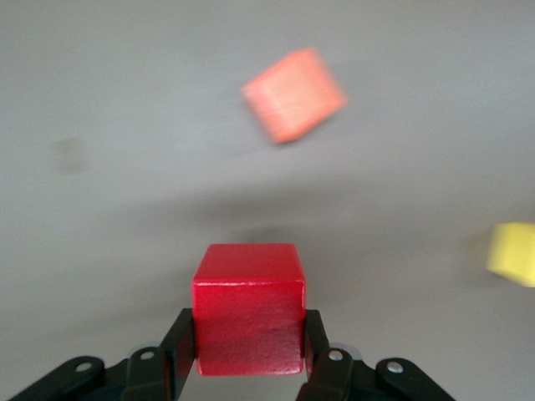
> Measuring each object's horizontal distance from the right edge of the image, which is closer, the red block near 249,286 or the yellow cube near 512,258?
the yellow cube
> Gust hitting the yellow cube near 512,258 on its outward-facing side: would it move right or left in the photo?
left
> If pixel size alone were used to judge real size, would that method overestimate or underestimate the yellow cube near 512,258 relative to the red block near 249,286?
underestimate
